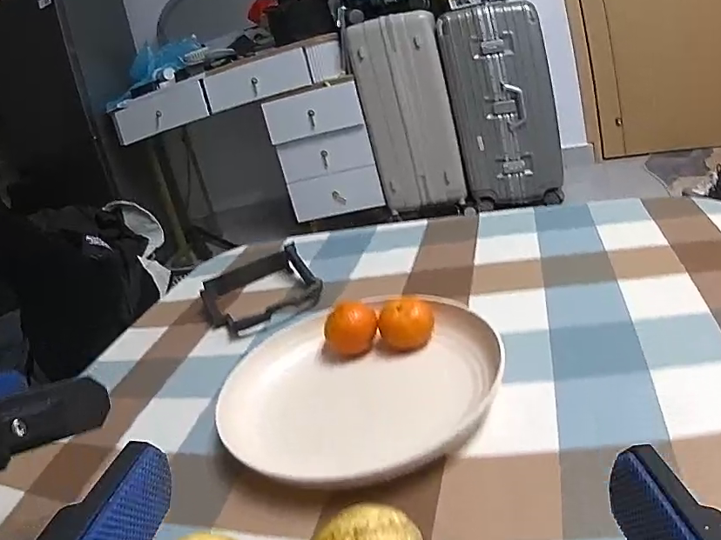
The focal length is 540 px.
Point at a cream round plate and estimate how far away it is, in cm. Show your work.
Location: (310, 417)
Edges: (216, 417), (501, 373)
Size in the image = √((501 - 216)² + (417 - 373)²) = 288 px
Actual size ≈ 19.1 cm
Depth = focal length · actual size / size in the image = 540 · 19.1 / 288 = 35.8 cm
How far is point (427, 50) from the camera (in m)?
1.608
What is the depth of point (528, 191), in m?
1.782
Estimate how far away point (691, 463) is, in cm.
24.4
